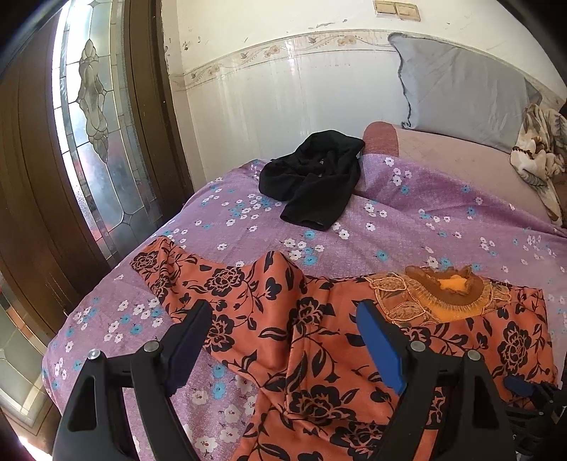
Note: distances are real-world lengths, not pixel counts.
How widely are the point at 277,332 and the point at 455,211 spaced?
0.522m

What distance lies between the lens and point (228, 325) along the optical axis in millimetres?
278

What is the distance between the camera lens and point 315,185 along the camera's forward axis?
489mm

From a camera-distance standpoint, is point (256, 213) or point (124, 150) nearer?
point (256, 213)

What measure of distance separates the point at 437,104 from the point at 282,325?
72.8 cm

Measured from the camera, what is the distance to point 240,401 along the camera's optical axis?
0.187m

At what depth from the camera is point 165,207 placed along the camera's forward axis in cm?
93.3

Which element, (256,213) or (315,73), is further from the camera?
(315,73)

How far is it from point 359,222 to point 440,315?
0.896ft

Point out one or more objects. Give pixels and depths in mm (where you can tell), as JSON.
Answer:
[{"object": "crumpled black garment", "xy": [315, 180], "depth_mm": 494}, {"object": "grey pillow", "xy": [461, 85]}, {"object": "patterned blanket", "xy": [539, 156]}]

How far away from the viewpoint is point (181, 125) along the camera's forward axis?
2.915ft

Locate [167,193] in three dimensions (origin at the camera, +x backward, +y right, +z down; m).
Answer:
(-0.927, -0.559, -0.241)

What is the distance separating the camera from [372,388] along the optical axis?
16.8cm

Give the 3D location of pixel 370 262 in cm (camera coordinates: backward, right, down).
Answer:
(-35.5, 15.2, 3.3)

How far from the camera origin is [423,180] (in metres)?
0.444

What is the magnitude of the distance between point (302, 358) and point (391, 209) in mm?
407

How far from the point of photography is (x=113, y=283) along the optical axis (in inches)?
14.69

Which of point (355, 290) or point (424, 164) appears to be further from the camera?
point (424, 164)
